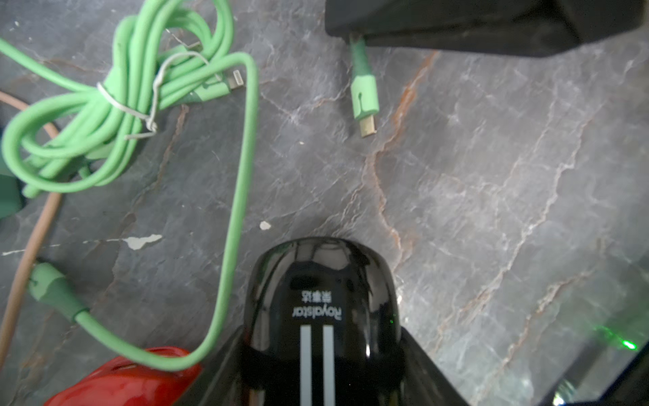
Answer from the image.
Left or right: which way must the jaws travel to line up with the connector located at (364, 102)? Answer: right
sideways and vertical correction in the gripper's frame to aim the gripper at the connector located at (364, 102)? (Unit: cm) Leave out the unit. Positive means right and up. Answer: [1.7, 8.1]
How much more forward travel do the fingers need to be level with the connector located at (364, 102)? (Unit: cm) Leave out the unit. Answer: 3.7
